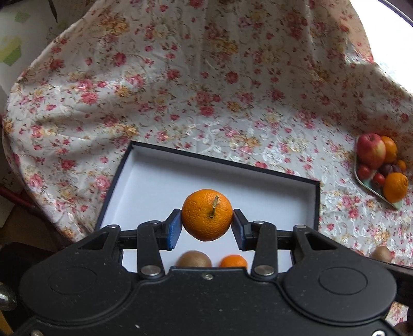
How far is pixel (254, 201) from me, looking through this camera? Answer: 300 millimetres
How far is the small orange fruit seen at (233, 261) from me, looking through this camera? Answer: 235 millimetres
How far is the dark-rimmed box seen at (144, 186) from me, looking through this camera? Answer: 313 millimetres
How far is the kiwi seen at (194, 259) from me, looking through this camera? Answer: 228 millimetres
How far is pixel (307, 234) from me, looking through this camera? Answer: 85 millimetres
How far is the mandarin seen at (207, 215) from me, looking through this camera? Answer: 128 millimetres
